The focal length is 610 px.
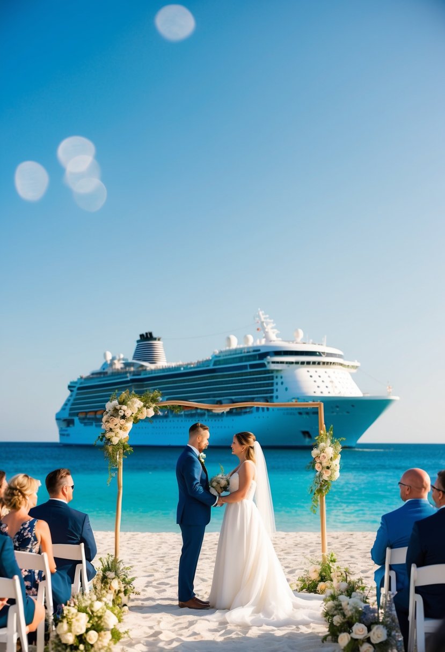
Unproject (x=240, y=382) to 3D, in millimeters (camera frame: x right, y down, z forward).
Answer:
(1150, 3640, 39562)

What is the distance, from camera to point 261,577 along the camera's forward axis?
4.86 m

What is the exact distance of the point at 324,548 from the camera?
19.5 ft

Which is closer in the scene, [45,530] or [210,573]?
[45,530]

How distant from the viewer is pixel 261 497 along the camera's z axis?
5582 mm

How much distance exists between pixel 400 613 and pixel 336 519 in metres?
13.4

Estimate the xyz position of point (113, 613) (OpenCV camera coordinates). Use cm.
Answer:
(-68, 179, 379)

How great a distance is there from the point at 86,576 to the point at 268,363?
34111 millimetres

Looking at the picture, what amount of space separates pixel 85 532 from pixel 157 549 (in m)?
5.95

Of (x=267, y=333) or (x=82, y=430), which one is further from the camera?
(x=82, y=430)

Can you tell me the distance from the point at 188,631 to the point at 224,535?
2.90 ft

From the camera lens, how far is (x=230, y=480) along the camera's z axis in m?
5.07

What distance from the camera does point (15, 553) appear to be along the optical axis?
3.37 meters

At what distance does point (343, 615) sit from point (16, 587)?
1862 millimetres

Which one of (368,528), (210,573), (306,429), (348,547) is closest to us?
(210,573)

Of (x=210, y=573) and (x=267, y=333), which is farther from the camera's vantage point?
(x=267, y=333)

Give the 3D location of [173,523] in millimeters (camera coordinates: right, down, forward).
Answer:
(-1216, 4925, 15180)

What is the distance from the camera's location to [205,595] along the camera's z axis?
5.89 metres

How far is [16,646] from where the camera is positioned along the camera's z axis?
11.5 feet

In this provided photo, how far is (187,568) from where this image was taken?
511cm

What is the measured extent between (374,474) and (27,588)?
1298 inches

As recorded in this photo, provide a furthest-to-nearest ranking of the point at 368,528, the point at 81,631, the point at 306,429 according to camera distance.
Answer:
the point at 306,429, the point at 368,528, the point at 81,631

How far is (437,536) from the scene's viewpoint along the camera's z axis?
3.20 m
